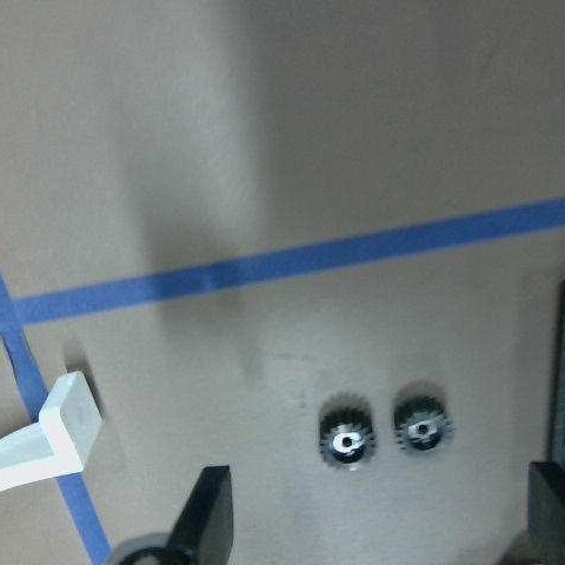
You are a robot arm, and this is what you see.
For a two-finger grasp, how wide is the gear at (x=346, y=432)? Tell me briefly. I'd say 21 millimetres.
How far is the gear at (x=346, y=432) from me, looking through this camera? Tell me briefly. The gear at (x=346, y=432) sits about 204 millimetres away.
